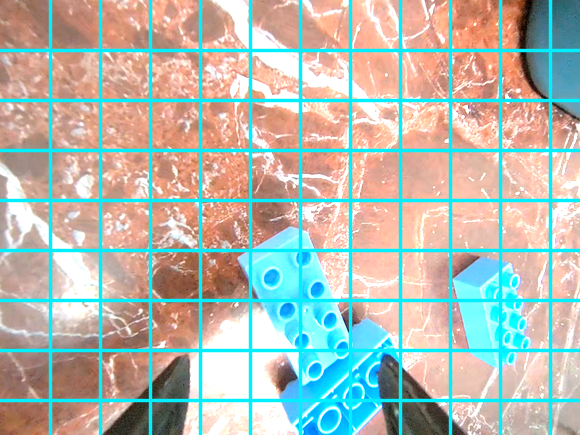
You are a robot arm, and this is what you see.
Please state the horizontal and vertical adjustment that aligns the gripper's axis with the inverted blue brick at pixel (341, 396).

You'd go 3.0 centimeters to the right and 4.1 centimeters down.

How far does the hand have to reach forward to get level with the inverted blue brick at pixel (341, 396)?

About 1.7 centimeters along the axis.

